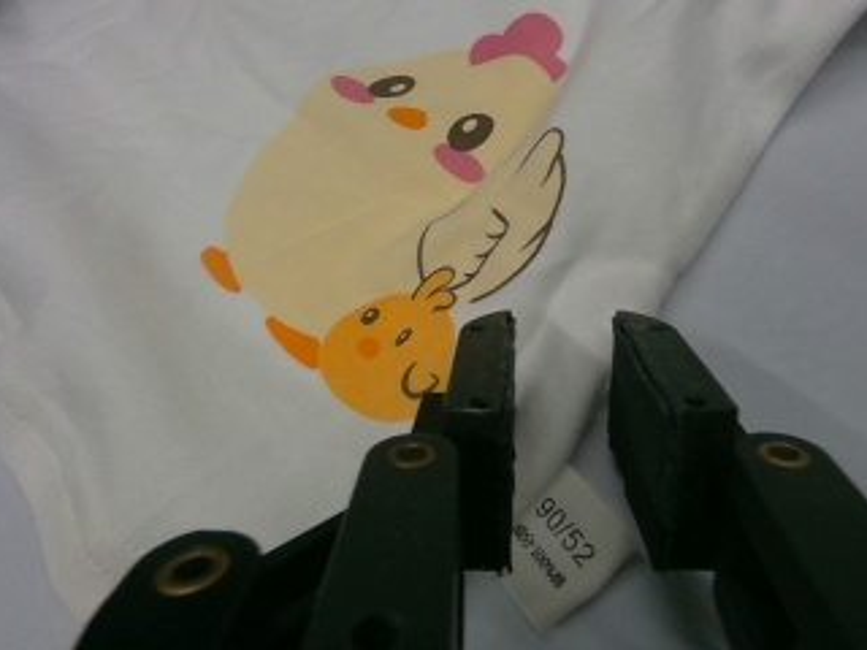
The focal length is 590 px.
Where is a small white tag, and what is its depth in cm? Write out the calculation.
Location: (562, 545)
Edges: (515, 596), (607, 504)
Apparent size = sqrt((607 - 515)**2 + (596 - 504)**2) = 130 px
True size ~ 2.1 cm
Distance from the camera = focal length * true size / apparent size = 590 * 2.1 / 130 = 9.5 cm
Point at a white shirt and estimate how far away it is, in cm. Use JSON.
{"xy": [115, 337], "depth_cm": 13.0}
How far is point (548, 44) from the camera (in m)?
0.161
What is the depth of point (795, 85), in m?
0.140
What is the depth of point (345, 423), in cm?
11.5
